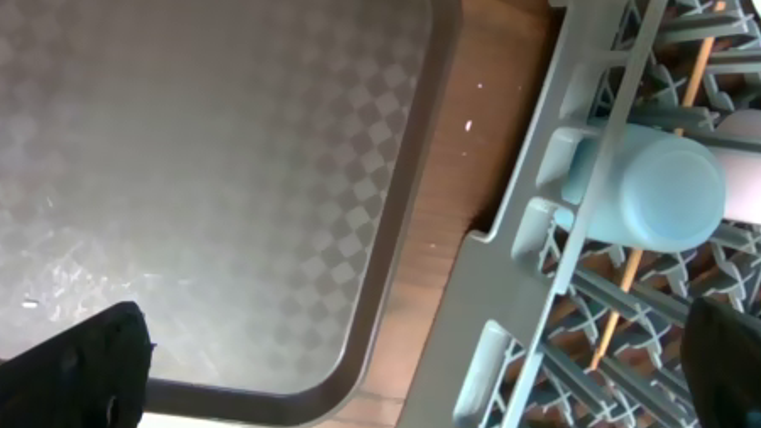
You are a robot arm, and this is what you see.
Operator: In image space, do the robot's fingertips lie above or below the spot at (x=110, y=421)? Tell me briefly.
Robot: In the picture, the robot's fingertips are above the spot at (x=110, y=421).
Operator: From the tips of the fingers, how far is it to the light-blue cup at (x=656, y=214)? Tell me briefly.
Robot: The gap is 21.0 cm.
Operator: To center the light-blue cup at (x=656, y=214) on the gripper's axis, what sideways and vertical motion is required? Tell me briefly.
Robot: It's 12.2 cm right and 6.9 cm down.
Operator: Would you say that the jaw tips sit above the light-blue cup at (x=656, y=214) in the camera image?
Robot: No.
